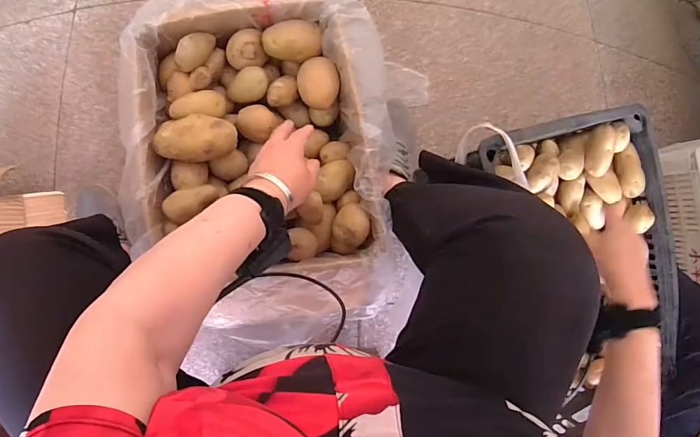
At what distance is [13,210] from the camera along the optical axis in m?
0.505

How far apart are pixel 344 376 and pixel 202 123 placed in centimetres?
41.8

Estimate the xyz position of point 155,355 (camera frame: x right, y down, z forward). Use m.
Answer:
(-0.135, 0.097, 0.270)

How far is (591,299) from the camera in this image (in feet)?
1.106

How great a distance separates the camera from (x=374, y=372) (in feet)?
0.915

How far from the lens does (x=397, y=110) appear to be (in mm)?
759

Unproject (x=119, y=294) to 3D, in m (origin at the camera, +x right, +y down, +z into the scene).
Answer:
(-0.160, 0.053, 0.267)

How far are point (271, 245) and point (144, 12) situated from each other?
40.7cm

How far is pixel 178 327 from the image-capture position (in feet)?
0.987

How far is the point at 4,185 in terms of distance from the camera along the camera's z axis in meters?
0.671

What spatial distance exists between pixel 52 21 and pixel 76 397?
86.8cm

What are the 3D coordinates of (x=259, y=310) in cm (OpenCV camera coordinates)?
(-13.2, 13.5, 61.6)

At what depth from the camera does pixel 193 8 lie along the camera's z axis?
21.26 inches

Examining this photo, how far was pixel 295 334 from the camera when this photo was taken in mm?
648

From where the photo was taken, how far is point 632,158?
590mm
